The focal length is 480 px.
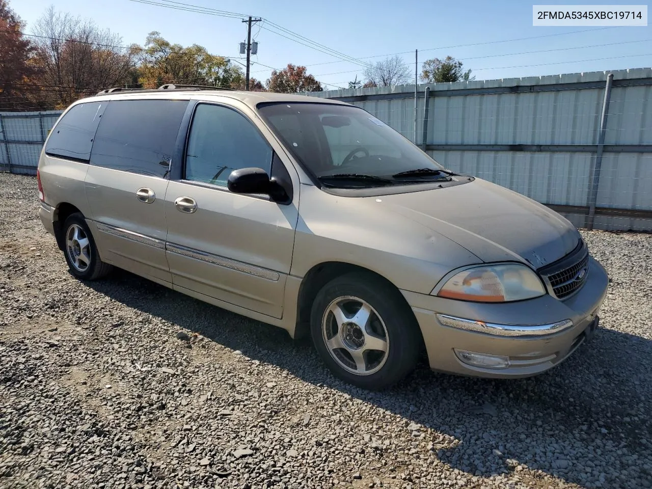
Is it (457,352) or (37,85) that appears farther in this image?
(37,85)

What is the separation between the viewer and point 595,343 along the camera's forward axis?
148 inches

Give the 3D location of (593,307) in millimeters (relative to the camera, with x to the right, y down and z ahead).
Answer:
(1610, 379, 2910)

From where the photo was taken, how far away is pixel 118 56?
41.8 metres

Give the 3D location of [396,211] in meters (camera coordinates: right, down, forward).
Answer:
(0.42, -0.20, 2.87)

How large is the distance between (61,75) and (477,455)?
45.4 metres

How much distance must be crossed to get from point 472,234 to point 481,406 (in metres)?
1.06

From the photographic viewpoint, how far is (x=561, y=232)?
3.17m

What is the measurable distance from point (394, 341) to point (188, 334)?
185 centimetres

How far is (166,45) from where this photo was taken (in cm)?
5103

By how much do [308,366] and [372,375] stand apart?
1.89 feet

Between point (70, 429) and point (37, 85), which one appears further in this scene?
point (37, 85)

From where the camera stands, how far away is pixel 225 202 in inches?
135

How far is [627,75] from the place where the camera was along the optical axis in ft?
25.2

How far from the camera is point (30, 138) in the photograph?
17.3 metres

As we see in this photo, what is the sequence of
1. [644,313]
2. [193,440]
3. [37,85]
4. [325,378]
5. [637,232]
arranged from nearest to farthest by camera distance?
[193,440] < [325,378] < [644,313] < [637,232] < [37,85]

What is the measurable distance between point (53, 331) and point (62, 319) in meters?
0.27

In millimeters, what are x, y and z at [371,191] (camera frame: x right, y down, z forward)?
(296, -345, 3135)

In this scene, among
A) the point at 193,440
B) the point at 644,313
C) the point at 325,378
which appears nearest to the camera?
the point at 193,440

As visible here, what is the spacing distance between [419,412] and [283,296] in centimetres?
112

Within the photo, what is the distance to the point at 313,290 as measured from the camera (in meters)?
3.23

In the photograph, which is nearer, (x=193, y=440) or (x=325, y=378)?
(x=193, y=440)

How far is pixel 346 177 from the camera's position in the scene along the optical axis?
128 inches
